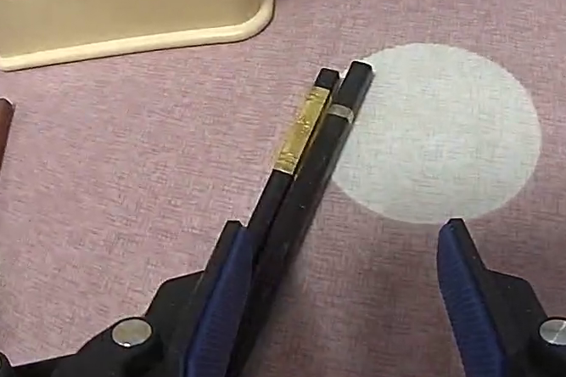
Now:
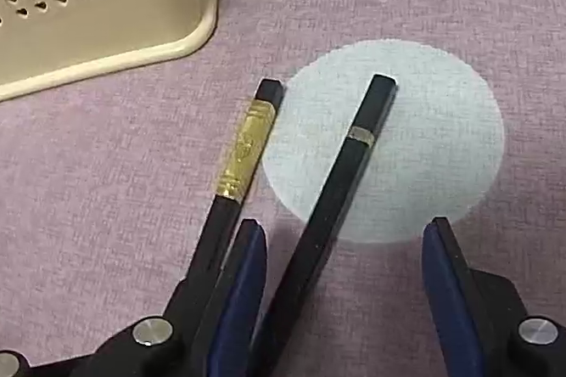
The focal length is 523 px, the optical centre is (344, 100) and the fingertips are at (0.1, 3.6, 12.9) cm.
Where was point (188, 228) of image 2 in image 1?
[240, 198]
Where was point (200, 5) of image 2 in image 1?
out of view
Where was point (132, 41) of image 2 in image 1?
[192, 20]
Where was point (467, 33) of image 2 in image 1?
[509, 45]
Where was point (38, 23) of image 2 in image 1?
out of view
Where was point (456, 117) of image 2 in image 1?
[498, 118]
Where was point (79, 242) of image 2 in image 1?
[124, 204]
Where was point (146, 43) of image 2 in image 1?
[205, 24]
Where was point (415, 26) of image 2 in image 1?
[461, 35]
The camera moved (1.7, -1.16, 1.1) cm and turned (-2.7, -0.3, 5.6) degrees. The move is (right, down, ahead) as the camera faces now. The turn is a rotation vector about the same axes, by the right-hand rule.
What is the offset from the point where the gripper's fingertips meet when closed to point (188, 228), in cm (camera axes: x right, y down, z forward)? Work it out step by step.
In image 1: (240, 198)
Lens distortion: too large to triangulate
Depth ≈ 14.2 cm
Right of the camera ≈ -4.5 cm
Down from the camera ≈ 3.7 cm
Offset = (right, down, depth) - fingertips = (-4.5, 3.7, 14.2) - (0.1, 3.6, 12.9) = (-4.6, 0.1, 1.3) cm
Between the fingers? maybe
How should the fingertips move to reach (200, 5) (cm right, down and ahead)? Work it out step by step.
In image 1: out of view, so can't triangulate
Depth ≈ 18.0 cm
Right of the camera ≈ -5.1 cm
Down from the camera ≈ -3.4 cm
Offset = (right, down, depth) - fingertips = (-5.1, -3.4, 18.0) - (0.1, 3.6, 12.9) = (-5.2, -7.0, 5.1) cm
Between the fingers? no
